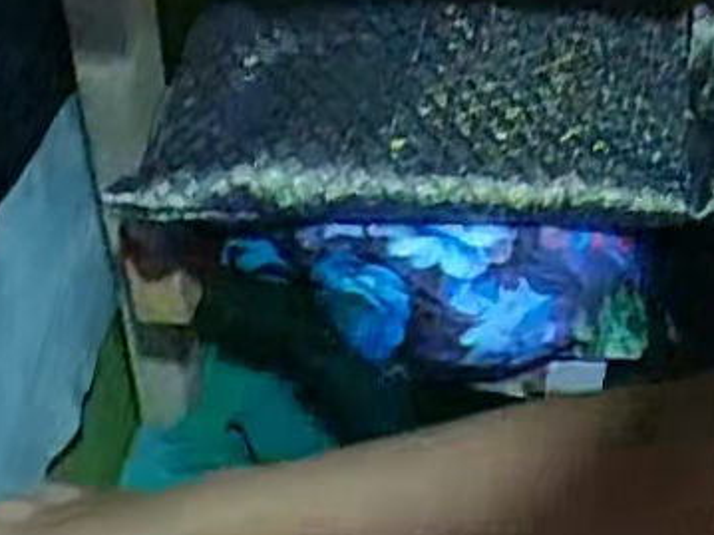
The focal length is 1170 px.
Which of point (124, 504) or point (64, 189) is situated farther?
point (64, 189)

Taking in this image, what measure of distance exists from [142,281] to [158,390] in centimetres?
17.4

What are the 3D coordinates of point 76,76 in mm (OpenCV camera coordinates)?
(-177, -121, 744)

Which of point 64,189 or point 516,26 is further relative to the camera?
point 64,189

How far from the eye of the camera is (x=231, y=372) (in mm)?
912

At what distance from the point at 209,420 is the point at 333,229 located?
1.075ft

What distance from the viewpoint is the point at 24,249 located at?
2.706ft

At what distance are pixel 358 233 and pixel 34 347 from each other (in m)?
0.343

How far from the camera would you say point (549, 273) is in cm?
60.7

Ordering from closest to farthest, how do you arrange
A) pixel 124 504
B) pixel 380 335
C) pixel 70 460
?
pixel 124 504 → pixel 380 335 → pixel 70 460

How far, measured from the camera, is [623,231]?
0.602 metres

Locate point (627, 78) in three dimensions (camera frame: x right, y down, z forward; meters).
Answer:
(0.153, -0.107, 0.658)

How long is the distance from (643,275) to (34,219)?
0.427 metres

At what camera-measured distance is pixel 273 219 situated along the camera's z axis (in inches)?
25.30

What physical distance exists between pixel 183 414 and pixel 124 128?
23.9 cm

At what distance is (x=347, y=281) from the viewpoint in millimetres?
625

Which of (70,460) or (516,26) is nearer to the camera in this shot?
(516,26)

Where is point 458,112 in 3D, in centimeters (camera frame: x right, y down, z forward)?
(5.5, -8.4, 63.2)

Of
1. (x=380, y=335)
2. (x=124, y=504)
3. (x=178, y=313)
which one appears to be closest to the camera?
(x=124, y=504)

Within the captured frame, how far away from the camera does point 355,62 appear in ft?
2.193

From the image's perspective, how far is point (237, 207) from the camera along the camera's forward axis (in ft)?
2.094

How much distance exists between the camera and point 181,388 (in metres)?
0.901

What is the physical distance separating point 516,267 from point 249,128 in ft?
0.546
